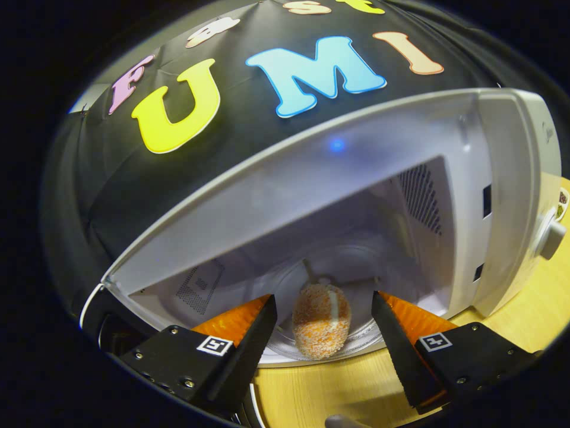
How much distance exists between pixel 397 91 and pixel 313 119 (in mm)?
264

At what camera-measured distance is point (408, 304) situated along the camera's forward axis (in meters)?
0.098

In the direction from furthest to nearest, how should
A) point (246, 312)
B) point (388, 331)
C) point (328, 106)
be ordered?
point (328, 106) > point (246, 312) > point (388, 331)

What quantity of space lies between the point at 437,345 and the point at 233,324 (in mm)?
112

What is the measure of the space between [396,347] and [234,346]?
0.288ft

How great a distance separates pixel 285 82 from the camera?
38.7 cm

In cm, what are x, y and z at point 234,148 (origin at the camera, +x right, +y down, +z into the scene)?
(-13.4, -18.8, 45.2)

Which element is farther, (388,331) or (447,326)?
(388,331)

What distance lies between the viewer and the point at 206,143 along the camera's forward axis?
1.495ft

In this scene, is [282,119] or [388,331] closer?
[388,331]

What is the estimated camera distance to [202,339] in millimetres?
69

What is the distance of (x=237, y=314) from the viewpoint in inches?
4.39

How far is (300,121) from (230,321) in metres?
0.466

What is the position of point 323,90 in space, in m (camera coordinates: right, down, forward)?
(0.080, -0.363, 0.386)

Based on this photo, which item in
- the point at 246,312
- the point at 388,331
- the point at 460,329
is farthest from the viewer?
the point at 246,312

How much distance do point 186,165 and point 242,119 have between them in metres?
0.212

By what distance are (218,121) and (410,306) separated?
0.557 m

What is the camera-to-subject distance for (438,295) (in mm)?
130

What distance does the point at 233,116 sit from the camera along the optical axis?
1.399ft

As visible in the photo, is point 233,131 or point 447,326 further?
point 233,131

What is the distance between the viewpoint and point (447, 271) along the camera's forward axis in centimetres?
10.2

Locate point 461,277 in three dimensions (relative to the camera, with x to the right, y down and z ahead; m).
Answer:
(0.134, 0.057, 0.092)

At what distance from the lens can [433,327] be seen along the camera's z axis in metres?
0.062
